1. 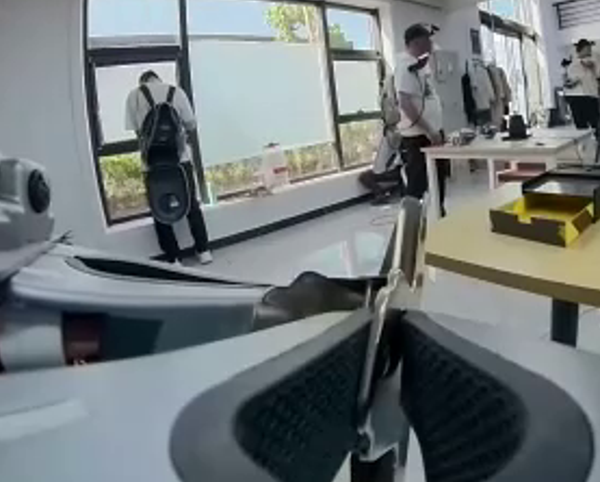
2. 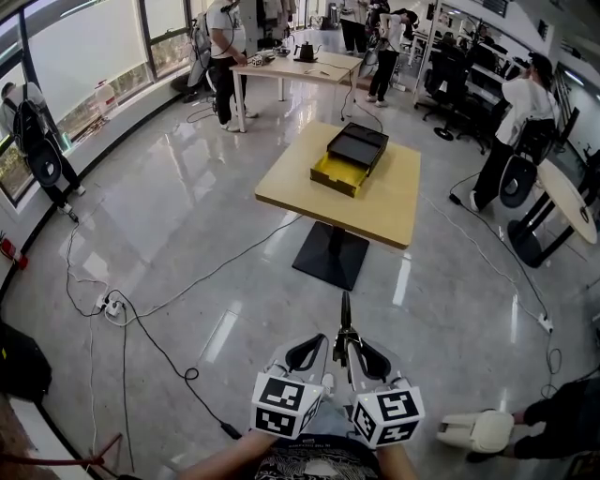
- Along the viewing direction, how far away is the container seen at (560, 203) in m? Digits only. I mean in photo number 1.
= 1.17
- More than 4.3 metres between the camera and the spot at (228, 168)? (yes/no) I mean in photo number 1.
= Yes
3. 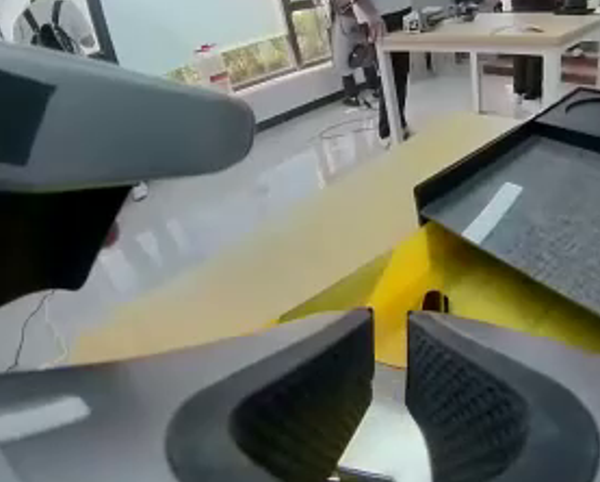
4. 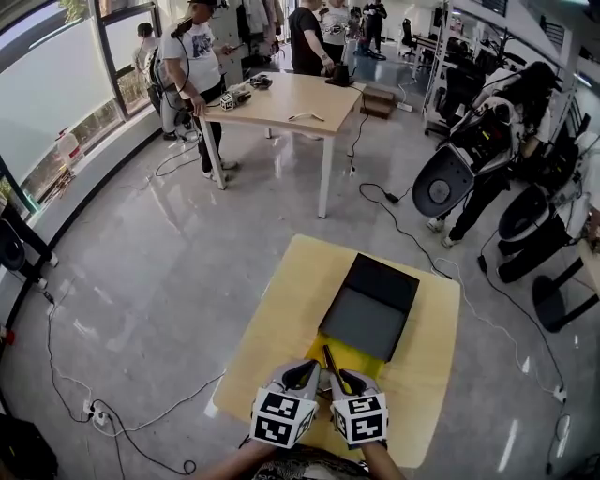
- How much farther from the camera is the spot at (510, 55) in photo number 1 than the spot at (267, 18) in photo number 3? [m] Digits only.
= 3.07
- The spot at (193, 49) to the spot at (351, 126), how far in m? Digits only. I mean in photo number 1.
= 3.97
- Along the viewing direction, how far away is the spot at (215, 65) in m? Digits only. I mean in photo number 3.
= 5.12
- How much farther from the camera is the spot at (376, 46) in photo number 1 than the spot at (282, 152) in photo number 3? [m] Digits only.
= 2.38
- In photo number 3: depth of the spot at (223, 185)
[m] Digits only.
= 4.68
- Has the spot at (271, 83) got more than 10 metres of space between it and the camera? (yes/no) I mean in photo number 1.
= No
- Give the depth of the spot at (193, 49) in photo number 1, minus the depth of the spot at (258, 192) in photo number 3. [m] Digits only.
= 1.43
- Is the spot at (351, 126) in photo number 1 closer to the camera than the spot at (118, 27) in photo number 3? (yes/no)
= No
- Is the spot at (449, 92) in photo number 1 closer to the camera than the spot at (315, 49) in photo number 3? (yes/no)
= No
